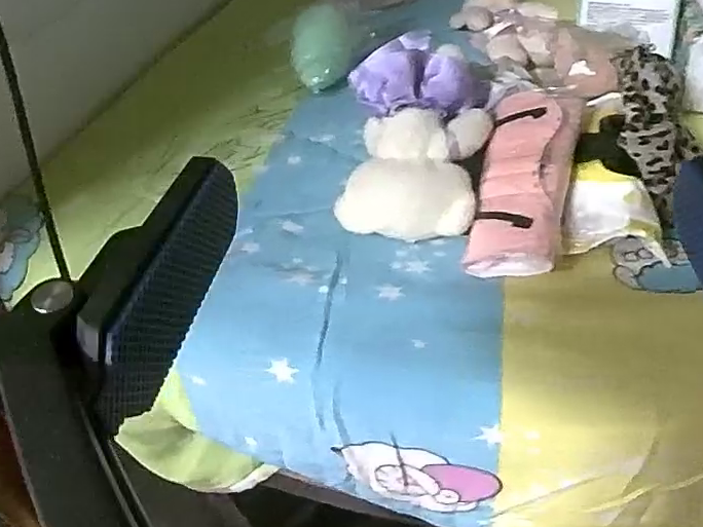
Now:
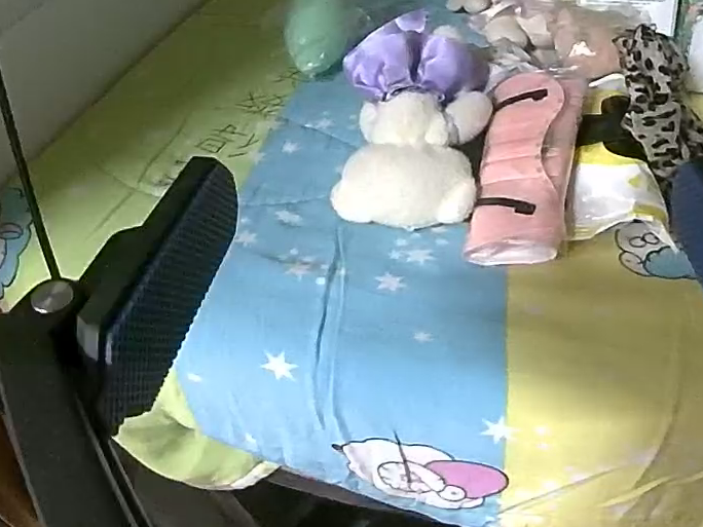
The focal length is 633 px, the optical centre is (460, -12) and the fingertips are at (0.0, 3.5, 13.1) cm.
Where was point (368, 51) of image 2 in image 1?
[372, 68]
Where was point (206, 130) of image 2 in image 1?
[211, 143]
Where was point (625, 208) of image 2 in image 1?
[619, 223]
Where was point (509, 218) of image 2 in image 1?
[506, 231]
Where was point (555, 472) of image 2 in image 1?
[546, 477]
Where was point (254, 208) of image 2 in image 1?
[258, 218]
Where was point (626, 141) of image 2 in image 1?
[621, 158]
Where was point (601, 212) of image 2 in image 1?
[596, 227]
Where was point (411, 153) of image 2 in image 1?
[412, 167]
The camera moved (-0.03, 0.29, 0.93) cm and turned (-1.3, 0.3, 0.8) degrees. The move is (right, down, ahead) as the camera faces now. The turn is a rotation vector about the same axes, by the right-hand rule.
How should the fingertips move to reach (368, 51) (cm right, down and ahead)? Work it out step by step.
Match in image 1: (372, 68)
Lens distortion: small
Without the rotation = (372, 68) rotated by (1.3, -0.3, -0.8) degrees = (370, 55)
Shift in y = 55 - 51 = 4 px, too small to triangulate
Depth by eye ≈ 29.0 cm
Right of the camera = (x - centre x) · depth / focal length = (368 - 460) · 29.0 / 633 = -4.2 cm
Down from the camera = (y - centre y) · depth / focal length = (51 - (-12)) · 29.0 / 633 = 2.9 cm
From the fingertips = (right, down, depth) - fingertips = (-4.2, 2.9, 29.0) - (0.0, 3.5, 13.1) = (-4.2, -0.6, 15.9) cm
Between the fingers? no
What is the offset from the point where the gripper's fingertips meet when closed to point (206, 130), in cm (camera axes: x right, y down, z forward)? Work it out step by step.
Match in image 1: (211, 143)
Lens distortion: too large to triangulate
Depth by eye ≈ 31.8 cm
Right of the camera ≈ -13.8 cm
Down from the camera ≈ 7.7 cm
From the fingertips = (right, down, depth) - fingertips = (-13.8, 7.7, 31.8) - (0.0, 3.5, 13.1) = (-13.8, 4.2, 18.7) cm
Between the fingers? no
